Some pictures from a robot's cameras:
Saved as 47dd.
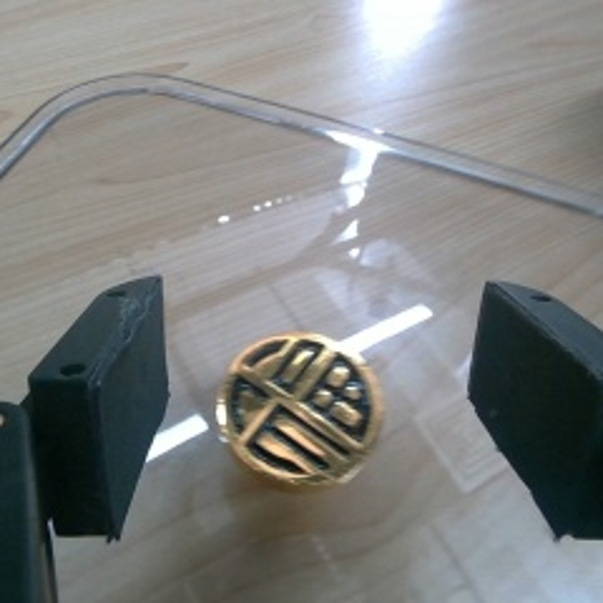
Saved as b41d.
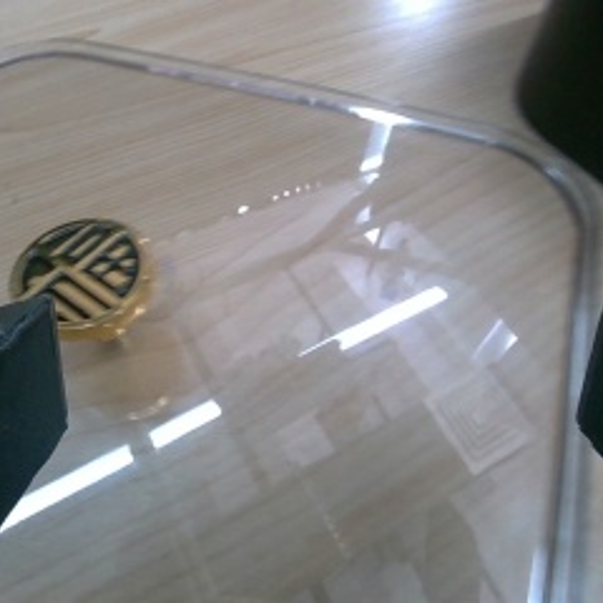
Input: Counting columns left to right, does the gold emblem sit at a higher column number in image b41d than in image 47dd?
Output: no
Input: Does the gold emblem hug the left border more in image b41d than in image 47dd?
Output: yes
